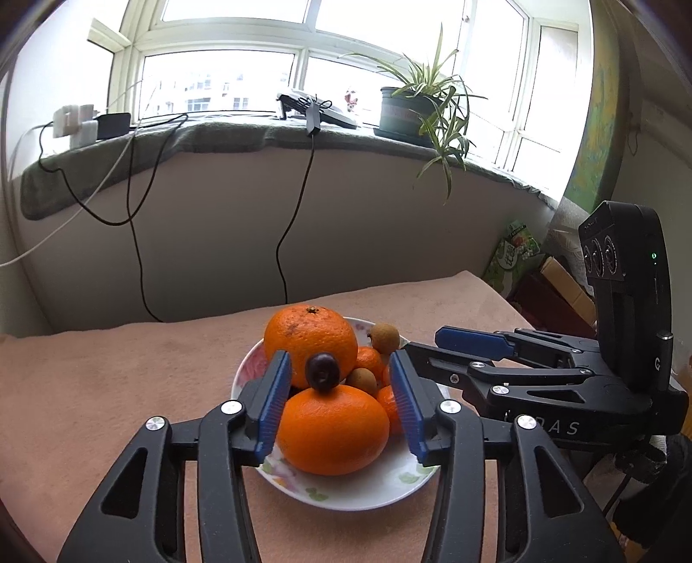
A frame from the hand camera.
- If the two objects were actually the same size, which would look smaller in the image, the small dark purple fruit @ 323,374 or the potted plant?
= the potted plant
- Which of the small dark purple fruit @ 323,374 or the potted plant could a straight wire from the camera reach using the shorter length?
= the small dark purple fruit
